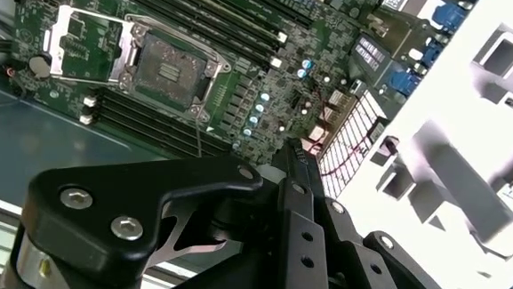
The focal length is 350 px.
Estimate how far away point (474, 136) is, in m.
0.37
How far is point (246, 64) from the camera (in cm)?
33.0
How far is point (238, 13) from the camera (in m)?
0.31
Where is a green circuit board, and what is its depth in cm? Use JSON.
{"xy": [276, 38], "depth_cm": 30.6}
